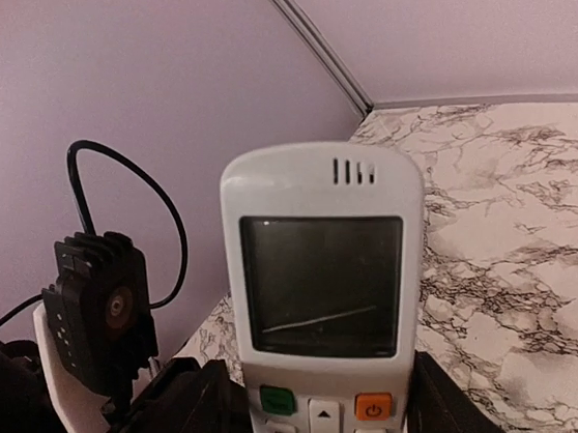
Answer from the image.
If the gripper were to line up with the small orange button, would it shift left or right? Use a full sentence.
The side of the gripper that the small orange button is on is the right.

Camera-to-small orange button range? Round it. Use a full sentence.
Relative to the camera, the small orange button sits at a depth of 3 inches.

